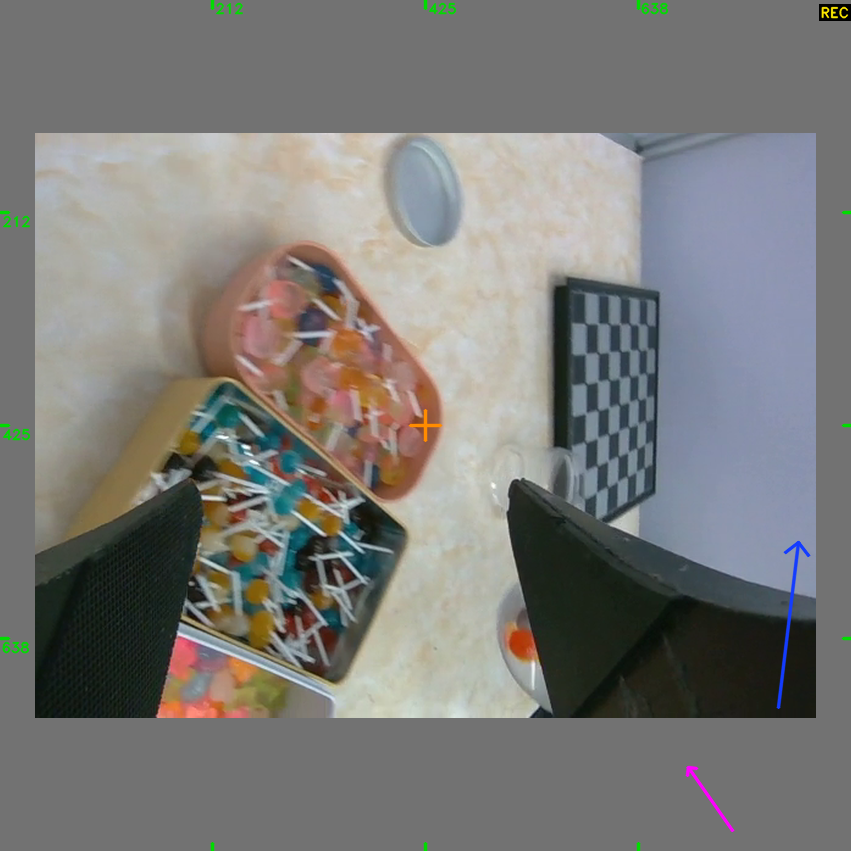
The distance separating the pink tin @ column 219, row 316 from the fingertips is 178 mm.
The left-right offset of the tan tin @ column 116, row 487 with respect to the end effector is 117 mm left.
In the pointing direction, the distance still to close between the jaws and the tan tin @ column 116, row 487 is 62 mm.
